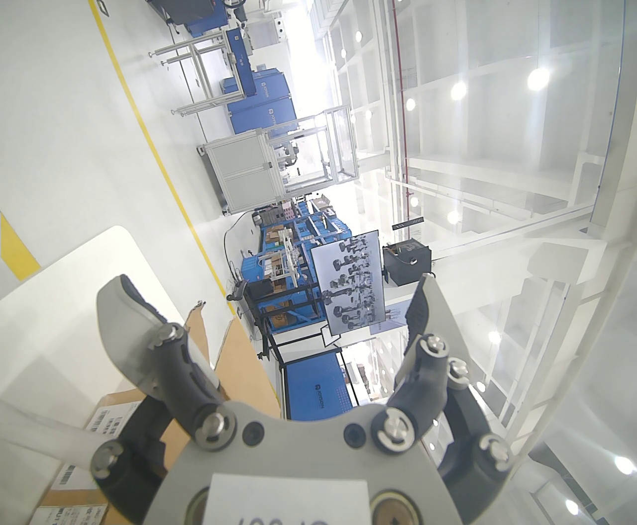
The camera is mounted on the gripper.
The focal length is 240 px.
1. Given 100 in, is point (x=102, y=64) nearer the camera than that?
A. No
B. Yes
B
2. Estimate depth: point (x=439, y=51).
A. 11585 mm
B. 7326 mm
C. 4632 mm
C
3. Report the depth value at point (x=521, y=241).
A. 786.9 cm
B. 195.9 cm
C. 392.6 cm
C
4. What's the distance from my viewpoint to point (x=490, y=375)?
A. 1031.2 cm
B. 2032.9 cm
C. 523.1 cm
C
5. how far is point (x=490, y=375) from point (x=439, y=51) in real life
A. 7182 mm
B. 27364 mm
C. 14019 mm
A
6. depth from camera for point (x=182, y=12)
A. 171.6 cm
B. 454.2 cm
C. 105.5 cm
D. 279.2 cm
D
